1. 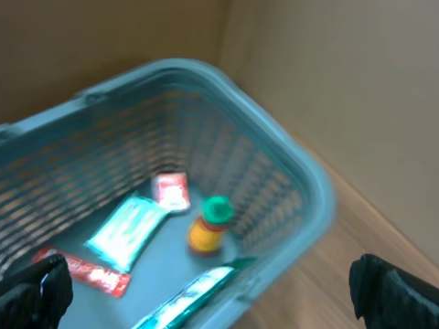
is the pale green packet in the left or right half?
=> left
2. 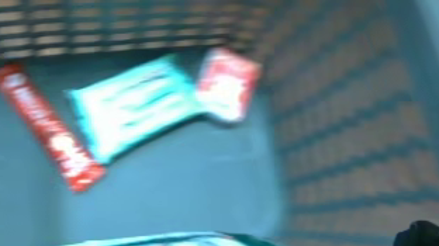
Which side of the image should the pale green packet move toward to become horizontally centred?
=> right
